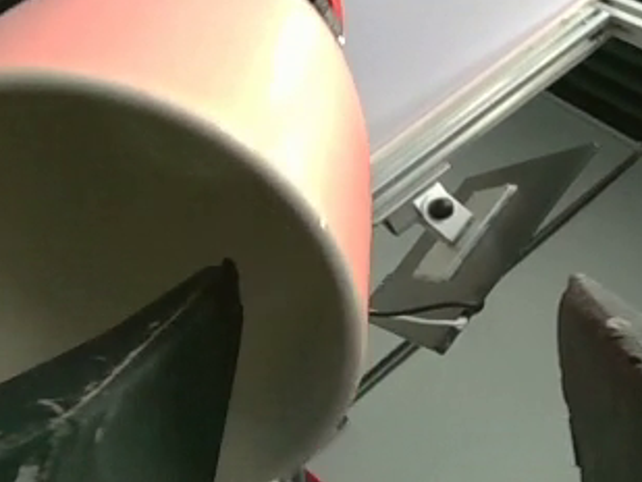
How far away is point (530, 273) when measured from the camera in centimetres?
301.9

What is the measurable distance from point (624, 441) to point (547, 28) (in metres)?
0.775

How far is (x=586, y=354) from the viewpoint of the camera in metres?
0.123

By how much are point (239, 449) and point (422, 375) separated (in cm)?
302.0

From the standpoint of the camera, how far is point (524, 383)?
2.939 metres

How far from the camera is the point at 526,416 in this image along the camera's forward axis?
2.873 m

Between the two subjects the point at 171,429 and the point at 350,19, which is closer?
the point at 171,429

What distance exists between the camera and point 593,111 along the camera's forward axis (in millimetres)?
3298

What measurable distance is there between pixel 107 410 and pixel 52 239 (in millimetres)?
95

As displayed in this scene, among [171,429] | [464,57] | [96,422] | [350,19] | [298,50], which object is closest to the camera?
[96,422]

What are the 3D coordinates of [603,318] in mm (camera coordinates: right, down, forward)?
(41, 11, 115)

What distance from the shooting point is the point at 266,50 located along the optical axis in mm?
136

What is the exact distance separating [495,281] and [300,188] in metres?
0.571

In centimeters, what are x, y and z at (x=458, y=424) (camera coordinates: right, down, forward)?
(49.9, 66.1, 294.7)

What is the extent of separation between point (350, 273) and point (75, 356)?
0.134 feet

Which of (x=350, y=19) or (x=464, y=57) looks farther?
(x=464, y=57)

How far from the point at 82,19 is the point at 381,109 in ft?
2.136

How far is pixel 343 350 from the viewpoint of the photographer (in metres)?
0.136

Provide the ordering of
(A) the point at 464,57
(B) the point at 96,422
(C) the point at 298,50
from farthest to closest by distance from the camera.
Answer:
1. (A) the point at 464,57
2. (C) the point at 298,50
3. (B) the point at 96,422

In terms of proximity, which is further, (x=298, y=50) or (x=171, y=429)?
(x=298, y=50)

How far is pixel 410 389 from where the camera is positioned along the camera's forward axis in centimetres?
309.0

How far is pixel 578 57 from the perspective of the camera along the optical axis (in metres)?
0.823

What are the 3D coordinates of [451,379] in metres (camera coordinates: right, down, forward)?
(0.494, 0.514, 3.050)
